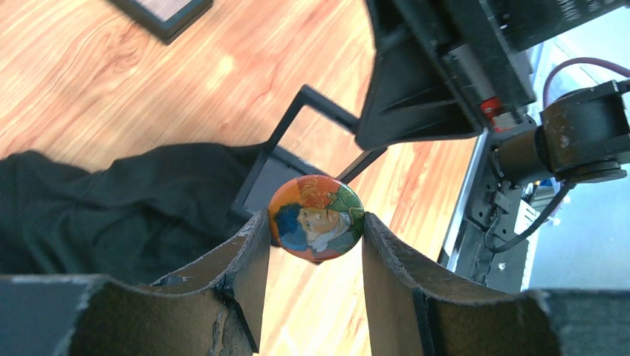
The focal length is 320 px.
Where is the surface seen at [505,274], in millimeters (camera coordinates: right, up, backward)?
(217, -109, -374)

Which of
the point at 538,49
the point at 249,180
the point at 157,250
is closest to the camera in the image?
the point at 157,250

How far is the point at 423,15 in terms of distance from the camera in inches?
4.70

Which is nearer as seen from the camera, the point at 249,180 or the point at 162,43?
the point at 249,180

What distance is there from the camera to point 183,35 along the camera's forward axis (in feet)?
0.982

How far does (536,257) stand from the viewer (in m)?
0.404

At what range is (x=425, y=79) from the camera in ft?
0.510

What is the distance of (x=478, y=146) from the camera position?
0.413m

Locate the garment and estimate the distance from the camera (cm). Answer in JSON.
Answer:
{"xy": [112, 201], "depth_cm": 18.9}

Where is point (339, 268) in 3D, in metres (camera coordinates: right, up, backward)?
(0.018, -0.083, -0.304)

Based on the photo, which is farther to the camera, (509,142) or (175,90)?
(509,142)

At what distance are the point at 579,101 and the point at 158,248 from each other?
39.1 cm

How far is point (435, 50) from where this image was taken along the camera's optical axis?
0.128 metres

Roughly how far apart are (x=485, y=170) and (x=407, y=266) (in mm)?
361

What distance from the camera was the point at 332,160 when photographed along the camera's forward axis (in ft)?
1.076

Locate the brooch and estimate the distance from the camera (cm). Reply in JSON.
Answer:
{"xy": [316, 216], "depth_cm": 13.9}

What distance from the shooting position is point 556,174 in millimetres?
333

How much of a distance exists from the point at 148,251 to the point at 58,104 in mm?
139

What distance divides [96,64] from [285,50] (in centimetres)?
17.2
